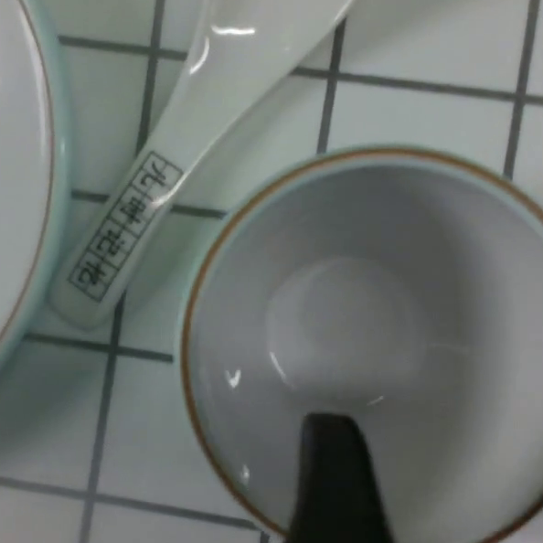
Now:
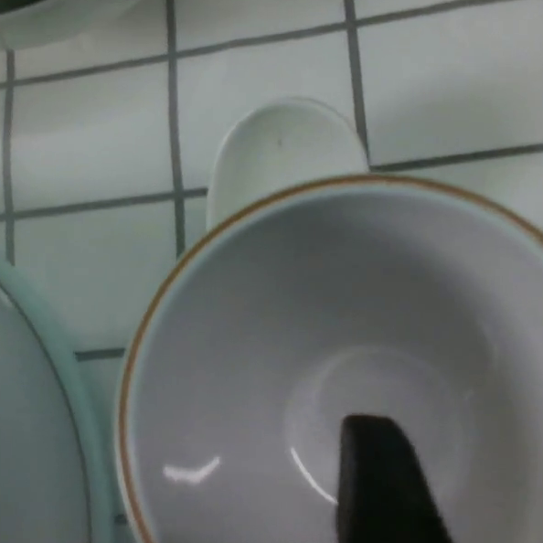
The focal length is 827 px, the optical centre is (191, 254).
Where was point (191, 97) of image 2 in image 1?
out of view
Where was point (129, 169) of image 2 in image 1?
out of view
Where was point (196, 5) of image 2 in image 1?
out of view
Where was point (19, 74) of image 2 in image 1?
out of view
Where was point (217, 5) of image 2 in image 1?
out of view
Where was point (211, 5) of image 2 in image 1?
out of view
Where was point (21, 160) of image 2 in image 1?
out of view
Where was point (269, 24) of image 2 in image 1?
out of view
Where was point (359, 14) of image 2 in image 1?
out of view
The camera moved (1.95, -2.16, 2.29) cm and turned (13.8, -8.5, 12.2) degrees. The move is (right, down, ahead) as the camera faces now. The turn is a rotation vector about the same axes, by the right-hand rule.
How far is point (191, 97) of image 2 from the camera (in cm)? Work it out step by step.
Same point in image 1: out of view, so can't triangulate
Estimated depth ≈ 22.3 cm
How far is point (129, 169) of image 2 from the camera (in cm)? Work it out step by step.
Same point in image 1: out of view, so can't triangulate
Estimated depth ≈ 22.2 cm
